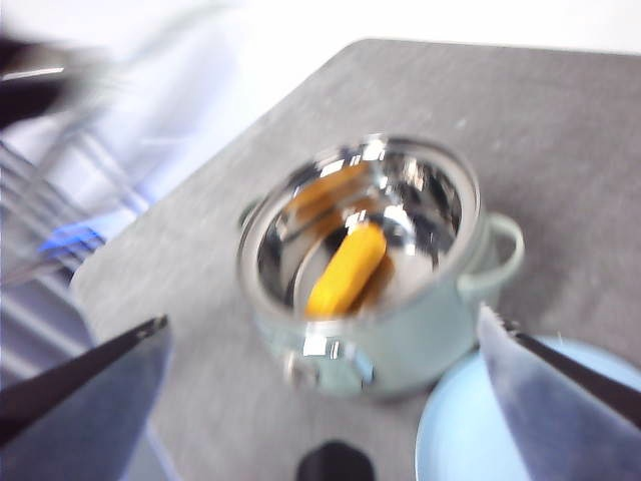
Q1. Taking depth into account, what's the distance between the point at [222, 24] and the point at [2, 335] (mm)? No need to be exact.
A1. 1083 millimetres.

Q2. ok so the point at [326, 312] and the point at [2, 335], which one is further away from the camera in this shot
A2. The point at [2, 335].

Q3. How far is the point at [537, 207] away from the corn near [346, 269] (mm)? No need to be exact.
A3. 241 millimetres.

Q4. Let me know the depth of the corn near [346, 269]. Use mm. No need to be exact.
A4. 451 millimetres.

Q5. distance from camera to the point at [537, 207] (mm)? No need to be exact.
A5. 520 millimetres.

Q6. Quick one: the point at [582, 459] nearer the lens than the point at [420, 234]? Yes or no?
A6. Yes.

